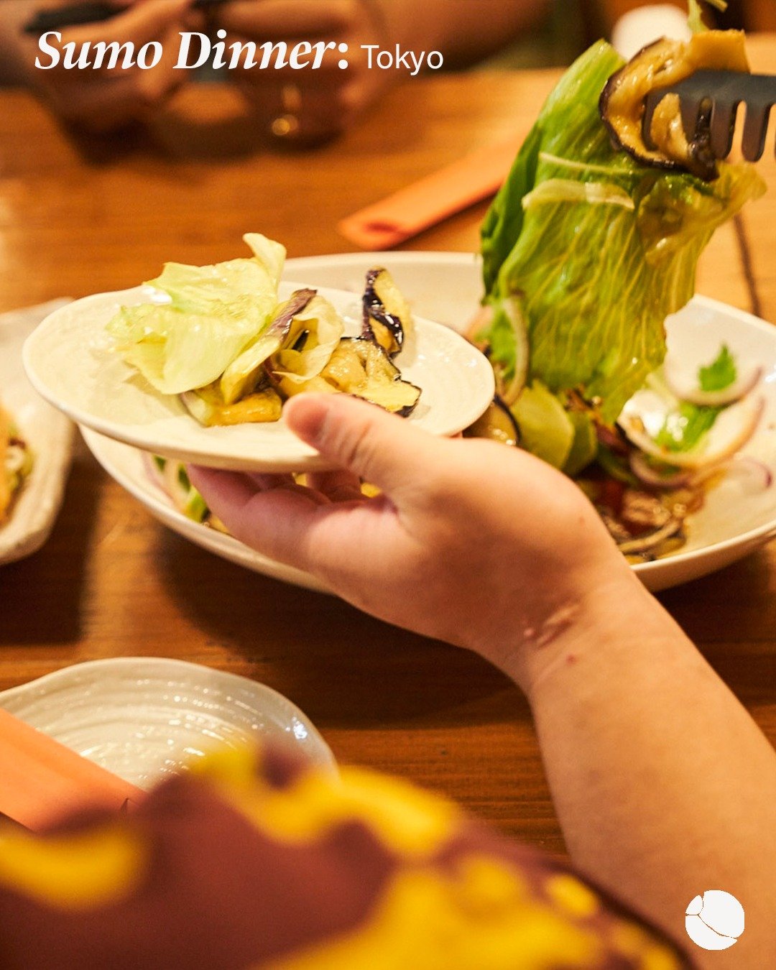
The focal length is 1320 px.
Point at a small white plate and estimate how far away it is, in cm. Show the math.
Pixel: (246, 447)
Opposite edges: (32, 381), (490, 396)
Size in the image = sqrt((490 - 32)**2 + (396 - 381)**2) = 458 px
Real size ~ 15.7 cm
Depth = focal length * real size / size in the image = 1320 * 15.7 / 458 = 45.2 cm
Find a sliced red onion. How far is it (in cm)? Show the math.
Pixel: (711, 444)
Opposite edges: (631, 442), (758, 423)
Size in the image = sqrt((758 - 631)**2 + (442 - 423)**2) = 128 px
Real size ~ 5.6 cm
Depth = focal length * real size / size in the image = 1320 * 5.6 / 128 = 57.7 cm
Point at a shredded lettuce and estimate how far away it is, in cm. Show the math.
Pixel: (595, 244)
Opposite edges: (560, 451), (612, 49)
Size in the image = sqrt((612 - 560)**2 + (451 - 49)**2) = 405 px
Real size ~ 15.8 cm
Depth = focal length * real size / size in the image = 1320 * 15.8 / 405 = 51.5 cm
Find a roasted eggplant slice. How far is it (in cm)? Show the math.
Pixel: (668, 113)
Opposite edges: (635, 158), (709, 30)
Size in the image = sqrt((709 - 635)**2 + (158 - 30)**2) = 148 px
Real size ~ 5.4 cm
Depth = focal length * real size / size in the image = 1320 * 5.4 / 148 = 48.2 cm
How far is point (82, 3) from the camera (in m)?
0.857
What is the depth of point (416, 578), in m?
0.392
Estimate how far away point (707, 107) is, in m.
0.466
